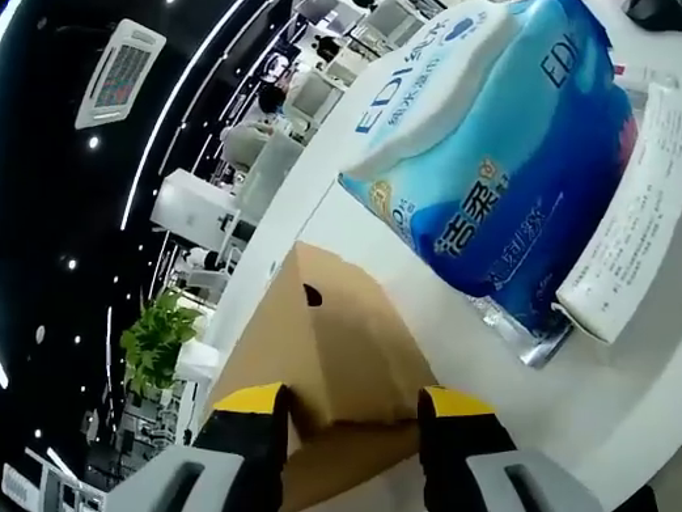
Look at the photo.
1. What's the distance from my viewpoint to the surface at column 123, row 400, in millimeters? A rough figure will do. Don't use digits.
four thousand four hundred seventy millimetres
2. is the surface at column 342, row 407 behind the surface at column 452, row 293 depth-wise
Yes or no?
no
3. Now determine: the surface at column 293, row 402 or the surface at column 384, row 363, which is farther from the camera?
the surface at column 384, row 363
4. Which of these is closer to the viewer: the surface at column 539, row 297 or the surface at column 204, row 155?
the surface at column 539, row 297
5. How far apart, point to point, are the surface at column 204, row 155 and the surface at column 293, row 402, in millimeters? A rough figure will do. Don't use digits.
six thousand four hundred twenty-three millimetres
